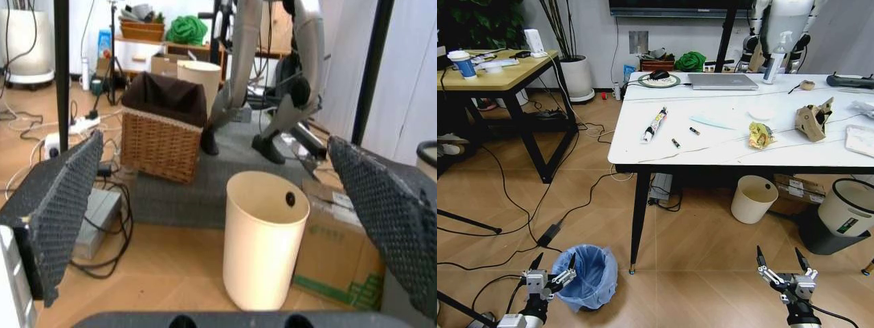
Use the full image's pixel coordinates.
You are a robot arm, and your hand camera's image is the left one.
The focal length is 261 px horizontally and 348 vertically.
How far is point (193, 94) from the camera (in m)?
1.346
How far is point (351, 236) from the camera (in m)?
0.731
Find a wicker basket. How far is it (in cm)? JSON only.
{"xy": [161, 136], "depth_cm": 98.5}
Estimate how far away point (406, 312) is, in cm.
58.4
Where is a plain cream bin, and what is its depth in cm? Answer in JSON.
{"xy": [263, 236], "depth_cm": 64.1}
